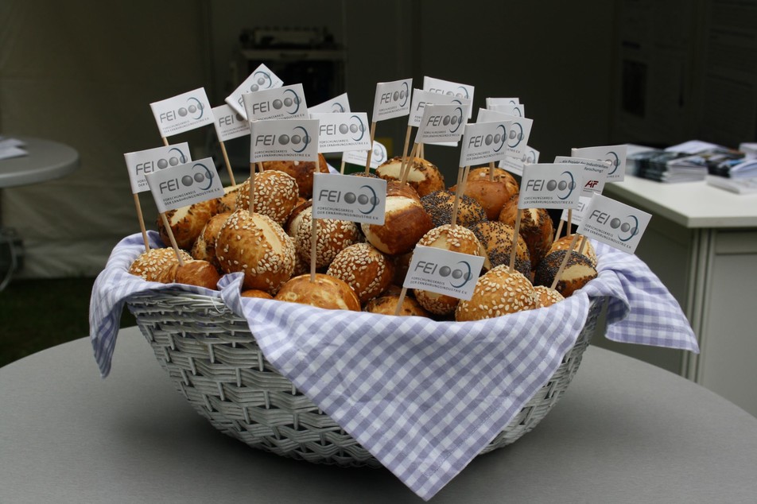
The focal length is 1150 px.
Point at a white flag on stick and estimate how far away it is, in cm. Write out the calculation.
Location: (184, 184)
Edge pixels: (151, 191), (219, 177)
Size in the image = √((219 − 151)² + (191 − 177)²) = 69 px
Real size ≈ 5.9 cm
Depth = focal length × real size ÷ size in the image = 1150 × 5.9 ÷ 69 = 98.3 cm
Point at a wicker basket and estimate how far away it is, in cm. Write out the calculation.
Location: (268, 396)
Edge pixels: (160, 361), (545, 415)
Size in the image = √((545 − 160)² + (415 − 361)²) = 389 px
Real size ≈ 31.9 cm
Depth = focal length × real size ÷ size in the image = 1150 × 31.9 ÷ 389 = 94.3 cm
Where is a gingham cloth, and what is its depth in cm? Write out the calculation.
Location: (419, 356)
Edge pixels: (95, 351), (696, 346)
Size in the image = √((696 − 95)² + (351 − 346)²) = 601 px
Real size ≈ 47.1 cm
Depth = focal length × real size ÷ size in the image = 1150 × 47.1 ÷ 601 = 90.1 cm
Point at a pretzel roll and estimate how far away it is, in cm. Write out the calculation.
Location: (452, 245)
Edge pixels: (432, 312), (458, 226)
Size in the image = √((458 − 432)² + (312 − 226)²) = 90 px
Real size ≈ 7.8 cm
Depth = focal length × real size ÷ size in the image = 1150 × 7.8 ÷ 90 = 99.7 cm
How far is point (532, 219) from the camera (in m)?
1.105
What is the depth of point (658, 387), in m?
1.161
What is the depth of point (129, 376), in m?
1.164
